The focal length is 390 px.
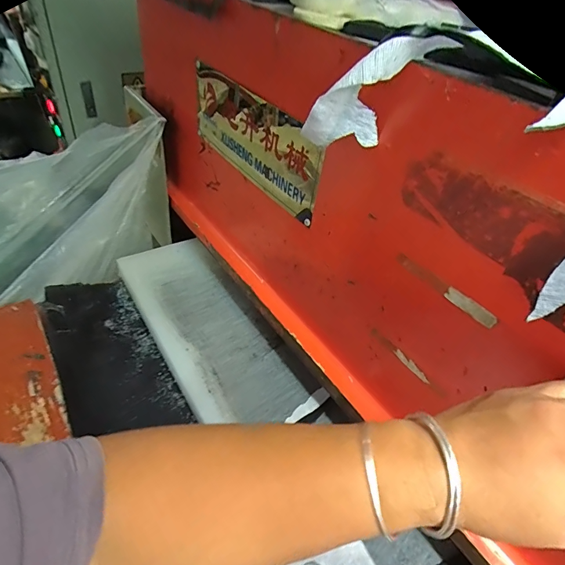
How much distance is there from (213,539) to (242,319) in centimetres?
40.8

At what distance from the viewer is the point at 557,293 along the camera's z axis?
0.760ft

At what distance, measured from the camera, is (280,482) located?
217 millimetres

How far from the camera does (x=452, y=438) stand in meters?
0.222

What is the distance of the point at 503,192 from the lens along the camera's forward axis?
0.256 m

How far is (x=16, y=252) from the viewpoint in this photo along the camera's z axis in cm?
66.9

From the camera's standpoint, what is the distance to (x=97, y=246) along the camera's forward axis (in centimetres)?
64.5

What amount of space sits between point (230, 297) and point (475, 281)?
390mm

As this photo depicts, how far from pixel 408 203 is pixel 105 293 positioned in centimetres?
50.0

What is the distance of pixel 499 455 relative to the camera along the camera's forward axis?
0.206m

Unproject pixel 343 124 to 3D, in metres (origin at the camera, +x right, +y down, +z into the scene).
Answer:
(0.046, -0.121, 0.301)

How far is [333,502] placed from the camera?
0.208 metres

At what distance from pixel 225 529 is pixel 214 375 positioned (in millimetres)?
329

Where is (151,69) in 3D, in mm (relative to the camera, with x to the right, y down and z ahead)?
(-223, -361, 667)

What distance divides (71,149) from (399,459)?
25.13 inches

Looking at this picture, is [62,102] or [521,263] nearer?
[521,263]

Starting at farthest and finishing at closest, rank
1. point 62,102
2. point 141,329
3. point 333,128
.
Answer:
point 62,102, point 141,329, point 333,128

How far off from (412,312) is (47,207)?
0.602m

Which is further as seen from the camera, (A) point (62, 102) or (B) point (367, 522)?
(A) point (62, 102)

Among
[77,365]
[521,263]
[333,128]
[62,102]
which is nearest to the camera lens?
[521,263]

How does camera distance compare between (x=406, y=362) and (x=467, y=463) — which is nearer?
(x=467, y=463)

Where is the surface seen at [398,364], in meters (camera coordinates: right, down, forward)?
(0.117, 0.082, 0.395)

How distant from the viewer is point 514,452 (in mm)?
203
